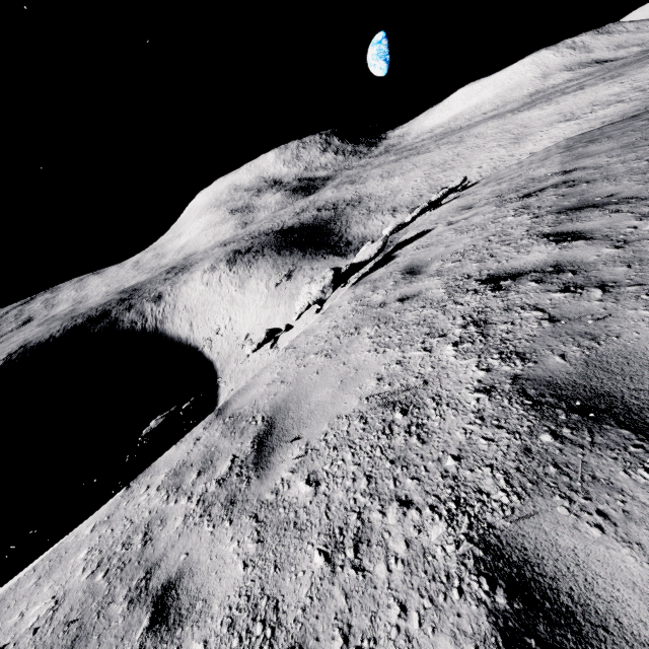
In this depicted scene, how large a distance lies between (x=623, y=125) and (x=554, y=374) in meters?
12.5

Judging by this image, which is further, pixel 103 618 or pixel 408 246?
pixel 408 246

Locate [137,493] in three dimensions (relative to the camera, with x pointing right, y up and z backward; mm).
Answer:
(-1975, -1782, -3426)

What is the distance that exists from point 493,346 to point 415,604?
191 centimetres

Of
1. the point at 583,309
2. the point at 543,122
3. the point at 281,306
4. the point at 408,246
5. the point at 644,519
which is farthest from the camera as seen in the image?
the point at 543,122

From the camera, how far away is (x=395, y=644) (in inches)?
49.5

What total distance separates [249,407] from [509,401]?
298 centimetres

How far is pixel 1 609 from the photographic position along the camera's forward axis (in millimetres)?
2666

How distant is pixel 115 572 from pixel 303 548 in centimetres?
172

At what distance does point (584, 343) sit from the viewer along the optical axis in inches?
87.9

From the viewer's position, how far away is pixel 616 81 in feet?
211

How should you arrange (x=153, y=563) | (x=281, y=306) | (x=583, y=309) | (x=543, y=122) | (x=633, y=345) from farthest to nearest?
(x=543, y=122) > (x=281, y=306) > (x=583, y=309) > (x=153, y=563) > (x=633, y=345)

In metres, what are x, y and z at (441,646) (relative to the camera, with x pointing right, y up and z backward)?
(0.43, -1.18, -1.18)

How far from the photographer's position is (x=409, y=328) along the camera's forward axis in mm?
3779

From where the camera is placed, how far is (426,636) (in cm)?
123

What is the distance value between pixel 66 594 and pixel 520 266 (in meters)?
5.19

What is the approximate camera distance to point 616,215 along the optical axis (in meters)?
3.89

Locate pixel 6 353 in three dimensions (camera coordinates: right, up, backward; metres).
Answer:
(-68.58, -6.23, -70.00)

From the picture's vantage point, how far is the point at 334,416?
9.54 feet

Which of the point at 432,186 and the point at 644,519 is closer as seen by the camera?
the point at 644,519

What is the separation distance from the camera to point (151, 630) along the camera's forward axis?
1882mm

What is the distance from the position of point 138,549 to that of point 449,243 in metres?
6.34

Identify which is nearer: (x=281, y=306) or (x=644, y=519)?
(x=644, y=519)
